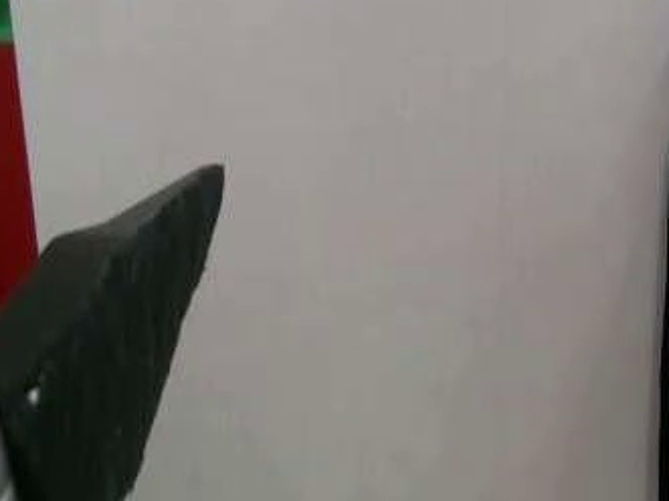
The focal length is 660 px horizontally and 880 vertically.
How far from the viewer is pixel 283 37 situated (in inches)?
17.06

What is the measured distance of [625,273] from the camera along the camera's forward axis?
427mm

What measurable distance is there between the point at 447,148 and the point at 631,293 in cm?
14.9

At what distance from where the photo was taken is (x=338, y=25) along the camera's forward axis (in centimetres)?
42.5

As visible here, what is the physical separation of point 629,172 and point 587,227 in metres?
0.039

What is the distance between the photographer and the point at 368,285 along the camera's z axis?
463mm

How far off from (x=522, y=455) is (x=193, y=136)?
291mm

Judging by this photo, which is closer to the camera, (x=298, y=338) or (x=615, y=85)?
(x=615, y=85)

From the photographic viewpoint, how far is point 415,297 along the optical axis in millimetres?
459

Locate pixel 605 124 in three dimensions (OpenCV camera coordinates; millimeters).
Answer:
(179, -62, 407)

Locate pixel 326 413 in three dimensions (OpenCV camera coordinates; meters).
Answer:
(-0.003, 0.089, 0.491)

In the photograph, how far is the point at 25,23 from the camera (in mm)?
464

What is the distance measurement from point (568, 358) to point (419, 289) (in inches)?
4.43

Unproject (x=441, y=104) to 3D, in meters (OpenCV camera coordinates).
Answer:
(0.072, -0.073, 0.425)

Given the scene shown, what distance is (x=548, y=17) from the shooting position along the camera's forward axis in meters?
0.399

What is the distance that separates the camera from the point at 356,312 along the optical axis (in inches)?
18.46

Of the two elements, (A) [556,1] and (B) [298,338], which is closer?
(A) [556,1]

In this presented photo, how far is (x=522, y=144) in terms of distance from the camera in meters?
0.421

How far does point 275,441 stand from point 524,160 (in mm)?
240

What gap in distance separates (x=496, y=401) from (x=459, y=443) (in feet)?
0.122
